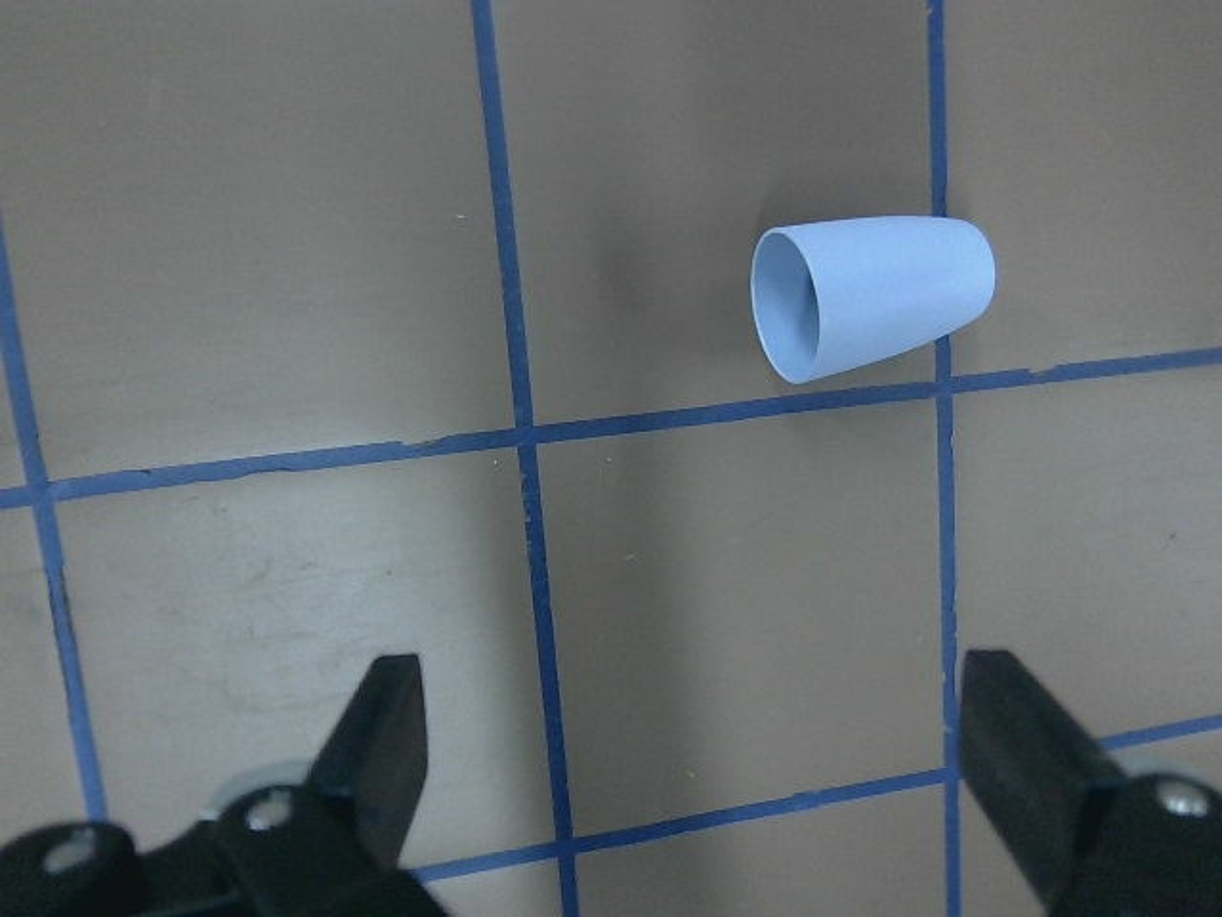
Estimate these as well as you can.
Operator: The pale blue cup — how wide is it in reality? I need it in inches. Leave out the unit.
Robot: 2.7
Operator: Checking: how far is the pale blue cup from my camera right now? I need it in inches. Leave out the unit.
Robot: 16.6
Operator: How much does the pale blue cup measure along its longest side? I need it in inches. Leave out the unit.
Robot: 4.8
